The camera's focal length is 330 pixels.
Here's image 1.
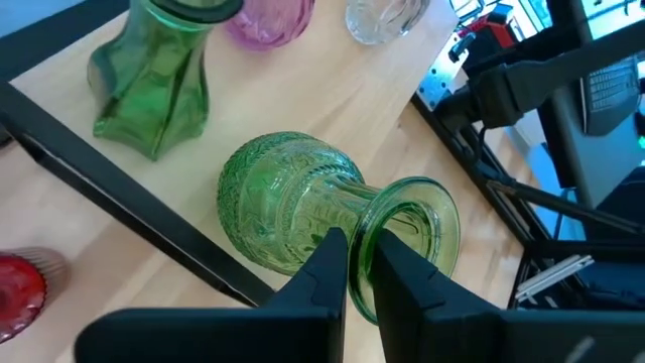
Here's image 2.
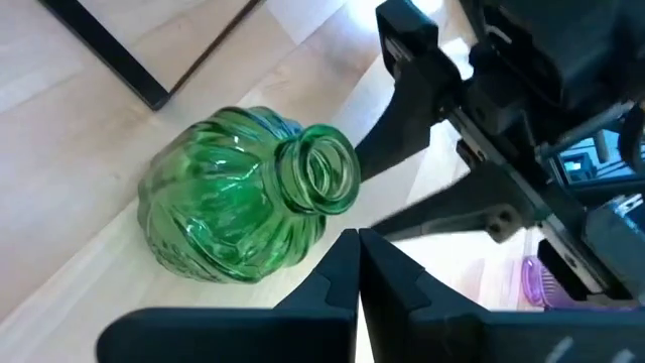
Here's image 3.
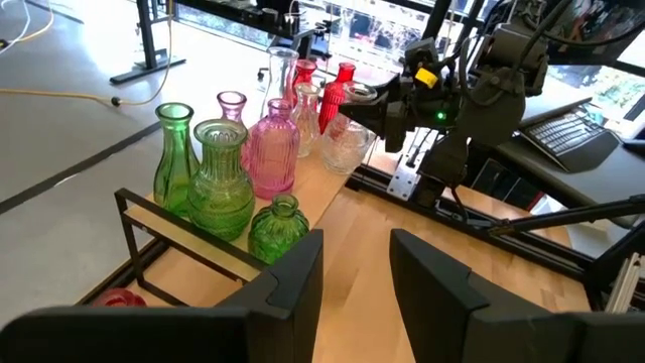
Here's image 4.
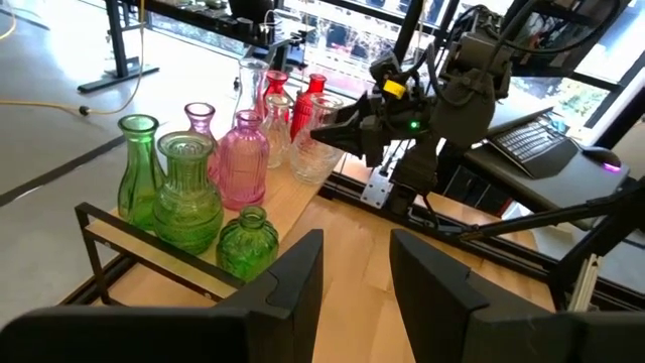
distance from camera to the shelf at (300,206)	47.1 cm
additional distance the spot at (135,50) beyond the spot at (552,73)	204.7 cm
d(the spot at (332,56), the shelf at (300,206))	326.2 cm
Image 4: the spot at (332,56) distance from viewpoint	342.6 cm
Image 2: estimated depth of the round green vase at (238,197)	10.8 cm
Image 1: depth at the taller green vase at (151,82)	13.7 cm
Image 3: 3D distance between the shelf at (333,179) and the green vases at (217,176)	21.3 cm
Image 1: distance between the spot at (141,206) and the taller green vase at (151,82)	5.9 cm
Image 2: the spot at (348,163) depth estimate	12.2 cm
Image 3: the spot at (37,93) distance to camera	225.5 cm
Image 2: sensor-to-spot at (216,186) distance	10.7 cm
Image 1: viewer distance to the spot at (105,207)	29.6 cm
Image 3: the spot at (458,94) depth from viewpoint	39.9 cm
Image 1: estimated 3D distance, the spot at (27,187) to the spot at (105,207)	5.7 cm
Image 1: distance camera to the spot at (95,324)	3.5 cm
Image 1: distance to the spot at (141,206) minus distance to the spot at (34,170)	-11.7 cm
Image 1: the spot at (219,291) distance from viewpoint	33.7 cm
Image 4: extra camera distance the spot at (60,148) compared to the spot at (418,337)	184.8 cm
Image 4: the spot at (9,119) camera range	202.8 cm
